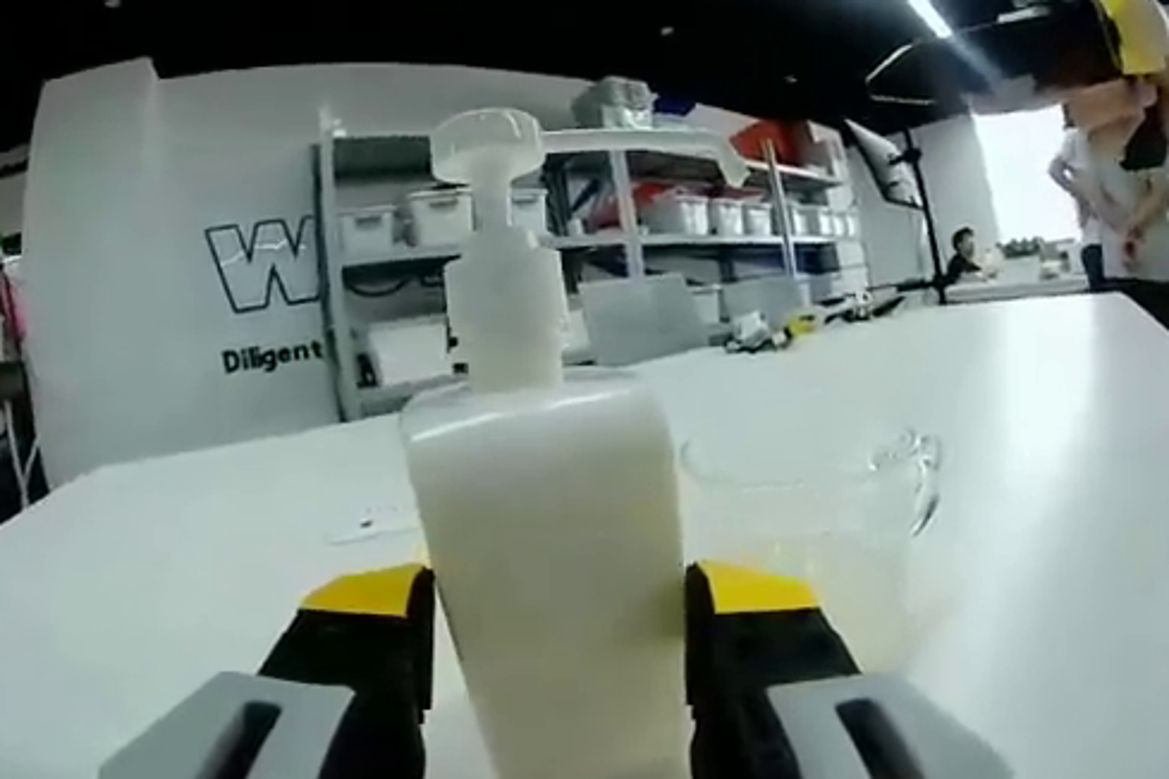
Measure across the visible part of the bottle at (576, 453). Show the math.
Actual span ≈ 5.7 cm
Opposite edges: (413, 478), (671, 440)
Span in the image = √((671 - 413)² + (478 - 440)²) = 261 px
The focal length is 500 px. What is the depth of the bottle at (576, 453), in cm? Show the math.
Distance = focal length × actual span / span in the image = 500 × 5.7 / 261 = 10.9 cm
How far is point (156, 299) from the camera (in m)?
1.882
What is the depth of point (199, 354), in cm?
201.8
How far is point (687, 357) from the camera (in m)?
1.244
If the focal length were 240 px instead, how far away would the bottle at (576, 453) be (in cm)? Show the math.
Distance = focal length × actual span / span in the image = 240 × 5.7 / 261 = 5.2 cm
